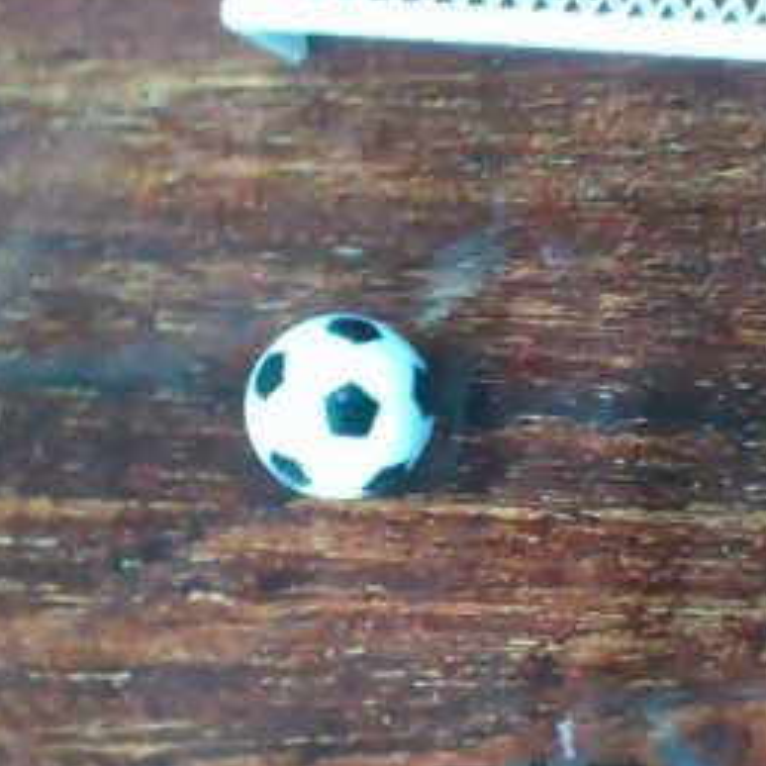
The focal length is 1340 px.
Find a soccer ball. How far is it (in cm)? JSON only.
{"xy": [336, 402], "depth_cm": 25.5}
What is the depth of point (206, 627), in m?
0.291
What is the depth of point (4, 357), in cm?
28.2
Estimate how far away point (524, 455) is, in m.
0.286
